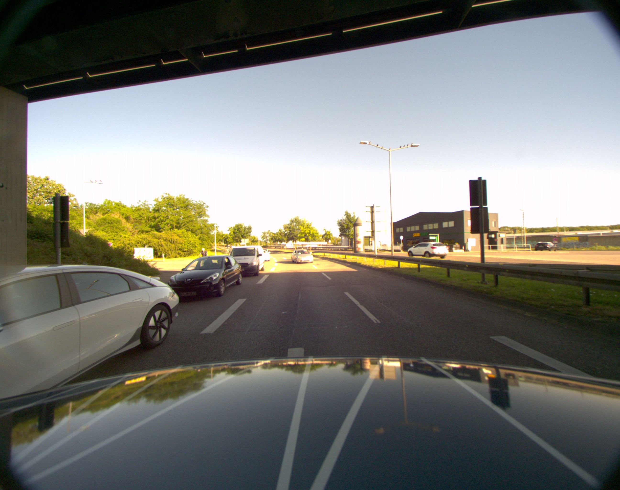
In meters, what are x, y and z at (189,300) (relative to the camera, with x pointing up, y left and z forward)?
(-1.63, 3.76, 6.69)

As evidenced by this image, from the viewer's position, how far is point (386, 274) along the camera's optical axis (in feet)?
38.0

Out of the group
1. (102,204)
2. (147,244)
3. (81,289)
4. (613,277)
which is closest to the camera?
(81,289)

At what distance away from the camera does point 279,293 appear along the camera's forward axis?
323 inches

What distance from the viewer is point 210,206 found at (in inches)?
2207

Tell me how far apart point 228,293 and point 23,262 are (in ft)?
18.9

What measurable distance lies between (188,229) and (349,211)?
37.9m

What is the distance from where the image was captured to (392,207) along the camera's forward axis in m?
18.4

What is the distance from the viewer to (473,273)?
6.68 meters

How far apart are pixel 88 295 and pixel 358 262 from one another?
52.9 feet

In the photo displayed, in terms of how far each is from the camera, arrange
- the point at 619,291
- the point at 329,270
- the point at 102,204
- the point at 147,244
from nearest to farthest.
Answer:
the point at 619,291, the point at 329,270, the point at 147,244, the point at 102,204

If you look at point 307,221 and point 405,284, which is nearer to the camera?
point 405,284

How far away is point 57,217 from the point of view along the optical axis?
7.54 metres

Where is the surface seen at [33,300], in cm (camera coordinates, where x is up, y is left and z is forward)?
(-55, 286, 224)

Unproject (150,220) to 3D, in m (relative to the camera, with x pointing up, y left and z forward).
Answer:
(6.86, 40.51, 54.92)

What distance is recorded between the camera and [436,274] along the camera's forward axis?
33.5ft

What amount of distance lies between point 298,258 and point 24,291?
19.7 meters

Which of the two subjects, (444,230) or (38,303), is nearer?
(38,303)

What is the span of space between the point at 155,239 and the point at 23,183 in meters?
39.5

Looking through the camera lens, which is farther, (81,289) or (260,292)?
(260,292)

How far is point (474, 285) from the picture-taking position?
7.59 m

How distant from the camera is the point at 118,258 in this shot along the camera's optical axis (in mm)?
11991

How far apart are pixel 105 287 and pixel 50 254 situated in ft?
32.6
